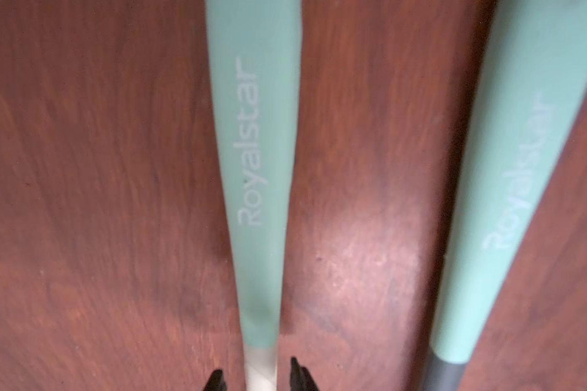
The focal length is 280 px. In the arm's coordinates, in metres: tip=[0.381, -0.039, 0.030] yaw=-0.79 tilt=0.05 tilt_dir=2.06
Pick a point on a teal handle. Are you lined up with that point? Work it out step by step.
Teal handle: pixel (558, 1)
Going straight down, the gripper lands at: (262, 365)
Gap right in the picture ≈ 0.056 m
Gap up in the picture ≈ 0.099 m
Picture right, in the arm's axes = (cos(yaw), sin(yaw)) = (cos(-0.79), sin(-0.79)) = (0.704, -0.710)
Picture up, in the arm's axes = (-sin(yaw), cos(yaw)) = (0.710, 0.704)
Move = gap right × picture right + gap up × picture up = 0.056 × (0.704, -0.710) + 0.099 × (0.710, 0.704) = (0.110, 0.030) m
New position = tip + move = (0.381, -0.039) + (0.110, 0.030) = (0.491, -0.009) m
Distance to move = √(0.110² + 0.030²) = 0.114 m
Lined up (within 0.02 m)? 0.114 ≥ 0.02, so no
